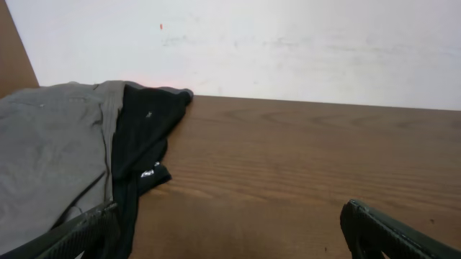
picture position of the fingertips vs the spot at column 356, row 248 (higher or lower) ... Higher.
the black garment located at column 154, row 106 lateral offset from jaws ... Left 166 millimetres.
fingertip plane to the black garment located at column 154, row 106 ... 394 millimetres.
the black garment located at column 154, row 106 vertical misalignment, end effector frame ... Down 101 millimetres.
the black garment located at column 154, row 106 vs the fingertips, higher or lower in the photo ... Higher.
